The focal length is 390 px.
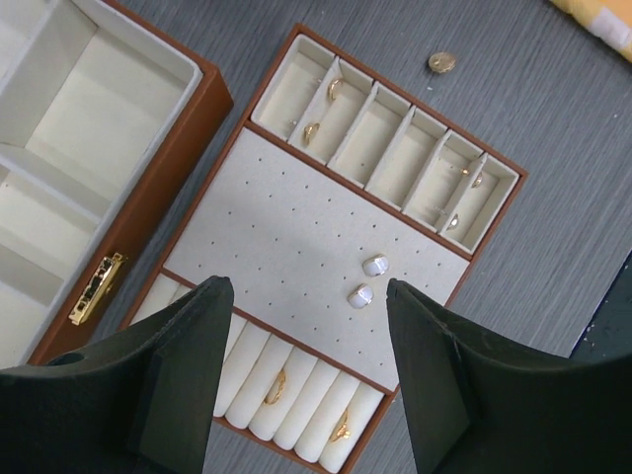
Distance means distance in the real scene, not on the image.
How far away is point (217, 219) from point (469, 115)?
165 mm

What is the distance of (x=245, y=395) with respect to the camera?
0.22 metres

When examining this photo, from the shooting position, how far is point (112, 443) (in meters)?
0.06

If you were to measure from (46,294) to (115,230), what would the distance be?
65 millimetres

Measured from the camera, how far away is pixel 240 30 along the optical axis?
224 mm

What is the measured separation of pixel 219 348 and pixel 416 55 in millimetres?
203

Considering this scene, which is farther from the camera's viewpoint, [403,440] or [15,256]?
[403,440]

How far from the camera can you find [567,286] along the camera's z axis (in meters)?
0.25

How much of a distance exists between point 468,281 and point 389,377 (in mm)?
80

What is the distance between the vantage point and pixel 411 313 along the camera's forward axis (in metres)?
0.11

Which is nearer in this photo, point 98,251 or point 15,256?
point 98,251

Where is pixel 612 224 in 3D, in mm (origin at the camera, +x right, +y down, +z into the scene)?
(195, -9, 252)

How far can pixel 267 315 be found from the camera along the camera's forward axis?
8.44 inches

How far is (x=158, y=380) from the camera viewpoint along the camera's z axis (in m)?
0.08

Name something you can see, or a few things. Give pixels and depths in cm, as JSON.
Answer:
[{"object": "jewelry tray", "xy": [287, 216], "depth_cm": 21.2}]

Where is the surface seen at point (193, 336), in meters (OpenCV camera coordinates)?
(-0.033, 0.026, 0.102)

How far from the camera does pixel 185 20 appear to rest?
0.726ft

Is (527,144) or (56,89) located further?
(527,144)
